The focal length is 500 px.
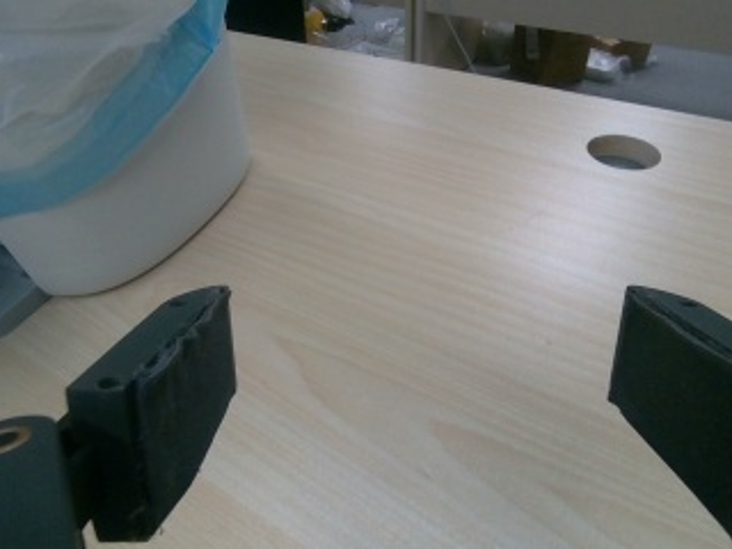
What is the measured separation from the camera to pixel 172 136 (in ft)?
0.833

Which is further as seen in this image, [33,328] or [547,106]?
[547,106]

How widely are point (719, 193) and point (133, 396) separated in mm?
358

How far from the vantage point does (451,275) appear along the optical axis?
0.878ft

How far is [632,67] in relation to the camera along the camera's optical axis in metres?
1.908

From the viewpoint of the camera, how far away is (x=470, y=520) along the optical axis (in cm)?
17.9

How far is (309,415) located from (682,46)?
1.512 m

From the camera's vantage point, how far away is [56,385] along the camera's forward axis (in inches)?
9.10

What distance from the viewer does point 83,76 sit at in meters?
0.197

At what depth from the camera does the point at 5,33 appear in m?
0.174

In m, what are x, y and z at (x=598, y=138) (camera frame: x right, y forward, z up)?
(0.172, 0.364, 0.101)

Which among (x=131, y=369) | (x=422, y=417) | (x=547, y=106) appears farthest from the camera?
(x=547, y=106)

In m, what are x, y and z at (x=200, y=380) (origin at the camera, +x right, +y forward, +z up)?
(-0.027, 0.080, -0.017)

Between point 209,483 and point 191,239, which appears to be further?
point 191,239

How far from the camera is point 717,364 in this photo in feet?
0.224

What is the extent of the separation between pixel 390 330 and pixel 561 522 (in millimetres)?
108

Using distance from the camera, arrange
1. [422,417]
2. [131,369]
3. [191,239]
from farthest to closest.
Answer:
[191,239] → [422,417] → [131,369]

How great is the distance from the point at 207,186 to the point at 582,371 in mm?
226

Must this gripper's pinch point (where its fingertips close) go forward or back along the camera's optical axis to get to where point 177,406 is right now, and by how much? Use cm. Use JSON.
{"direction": "back", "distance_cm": 3.9}

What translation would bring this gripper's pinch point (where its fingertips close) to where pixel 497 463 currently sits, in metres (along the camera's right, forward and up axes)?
(0.040, 0.081, -0.068)

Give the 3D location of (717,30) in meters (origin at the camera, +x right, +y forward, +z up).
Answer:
(0.879, 1.215, 0.610)

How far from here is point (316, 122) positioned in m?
0.398

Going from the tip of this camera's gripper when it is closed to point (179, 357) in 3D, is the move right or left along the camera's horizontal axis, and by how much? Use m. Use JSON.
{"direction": "left", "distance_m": 0.039}

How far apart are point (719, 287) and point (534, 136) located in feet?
0.556

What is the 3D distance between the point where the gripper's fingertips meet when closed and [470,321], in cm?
13.9

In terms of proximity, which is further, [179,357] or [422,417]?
[422,417]

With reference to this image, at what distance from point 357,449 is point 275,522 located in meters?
0.041
